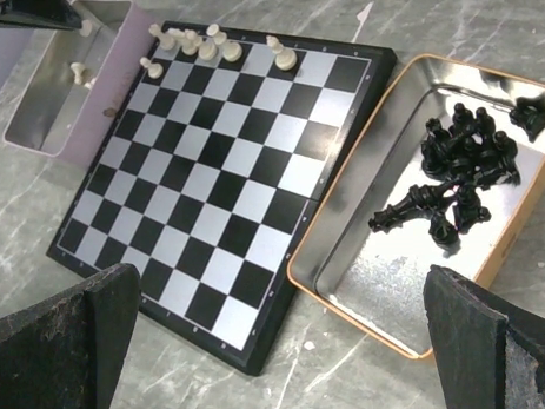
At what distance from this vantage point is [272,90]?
463mm

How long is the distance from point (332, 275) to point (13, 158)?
47.0 cm

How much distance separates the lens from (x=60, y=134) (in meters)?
0.619

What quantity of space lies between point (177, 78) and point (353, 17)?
0.618ft

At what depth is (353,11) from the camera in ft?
1.545

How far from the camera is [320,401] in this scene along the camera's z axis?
362 millimetres

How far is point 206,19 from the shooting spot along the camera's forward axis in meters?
0.568

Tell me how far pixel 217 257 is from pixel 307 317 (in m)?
0.093

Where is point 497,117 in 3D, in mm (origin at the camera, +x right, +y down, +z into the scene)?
(165, -64, 367)

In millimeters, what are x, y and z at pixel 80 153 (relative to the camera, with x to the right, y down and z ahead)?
(-200, -53, 547)

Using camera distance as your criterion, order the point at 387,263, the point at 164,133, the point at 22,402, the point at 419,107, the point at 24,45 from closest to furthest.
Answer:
the point at 22,402 < the point at 387,263 < the point at 419,107 < the point at 164,133 < the point at 24,45

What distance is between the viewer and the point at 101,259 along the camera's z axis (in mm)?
494

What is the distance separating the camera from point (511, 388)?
8.6cm

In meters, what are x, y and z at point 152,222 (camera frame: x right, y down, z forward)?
(-0.110, 0.016, 0.478)

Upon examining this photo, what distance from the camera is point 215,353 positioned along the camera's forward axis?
40.0cm

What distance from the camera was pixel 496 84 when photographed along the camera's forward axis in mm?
352

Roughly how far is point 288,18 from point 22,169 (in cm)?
37.4

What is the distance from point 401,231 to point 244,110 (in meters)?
0.188

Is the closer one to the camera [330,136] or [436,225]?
[436,225]

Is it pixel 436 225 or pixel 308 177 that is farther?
pixel 308 177

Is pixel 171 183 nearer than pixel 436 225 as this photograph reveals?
No

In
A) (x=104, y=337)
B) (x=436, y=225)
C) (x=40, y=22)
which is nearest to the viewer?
(x=104, y=337)

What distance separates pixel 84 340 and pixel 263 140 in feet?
1.139
